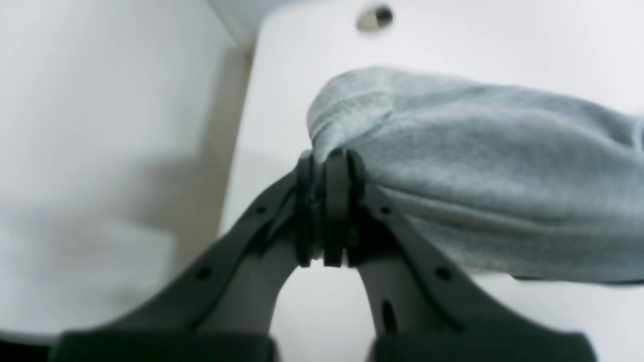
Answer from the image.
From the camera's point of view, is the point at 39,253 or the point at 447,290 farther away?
the point at 39,253
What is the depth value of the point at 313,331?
34.4 cm
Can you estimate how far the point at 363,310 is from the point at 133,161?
43.2 cm
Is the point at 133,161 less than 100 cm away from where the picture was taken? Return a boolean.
true
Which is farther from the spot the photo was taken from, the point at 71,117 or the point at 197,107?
the point at 197,107
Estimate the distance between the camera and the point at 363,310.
33.2 cm
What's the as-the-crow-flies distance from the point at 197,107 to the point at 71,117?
21.7 cm
